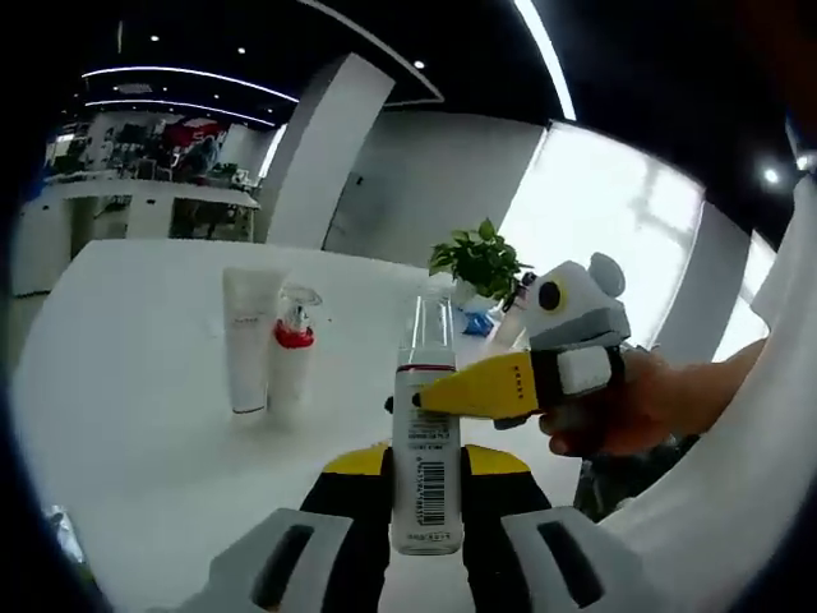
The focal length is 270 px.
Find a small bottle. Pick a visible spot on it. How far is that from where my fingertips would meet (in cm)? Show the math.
Where the fingertips would meet: at (415, 427), depth ≈ 12.4 cm
Small bottle: at (427, 524), depth ≈ 8.3 cm
Forward = object depth − fingertip depth = 8.3 − 12.4 = -4.1 cm
Right of the fingertips ≈ 0.5 cm
Down from the fingertips ≈ 2.6 cm
Total distance = √(forward² + right² + down²) = √((-4.1)² + 0.5² + 2.6²) = 4.9 cm
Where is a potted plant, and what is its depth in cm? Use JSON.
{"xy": [483, 264], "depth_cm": 94.7}
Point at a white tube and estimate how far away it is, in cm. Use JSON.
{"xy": [250, 290], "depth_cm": 19.2}
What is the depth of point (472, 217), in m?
2.412
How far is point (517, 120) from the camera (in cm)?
202.6
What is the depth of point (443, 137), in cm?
245.5
